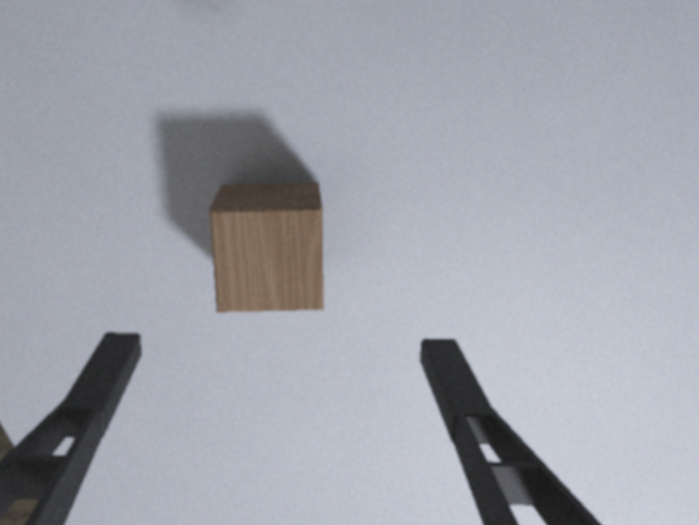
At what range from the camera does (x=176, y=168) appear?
0.259 metres

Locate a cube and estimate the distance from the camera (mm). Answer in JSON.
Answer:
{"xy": [267, 247], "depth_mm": 231}

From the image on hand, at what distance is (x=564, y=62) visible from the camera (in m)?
0.258

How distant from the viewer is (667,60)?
10.29 inches

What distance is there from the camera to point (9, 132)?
0.813 ft

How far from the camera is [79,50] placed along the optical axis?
0.785ft

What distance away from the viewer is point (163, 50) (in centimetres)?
24.2

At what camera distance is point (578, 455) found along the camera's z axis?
1.073ft

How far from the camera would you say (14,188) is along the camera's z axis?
0.841 feet
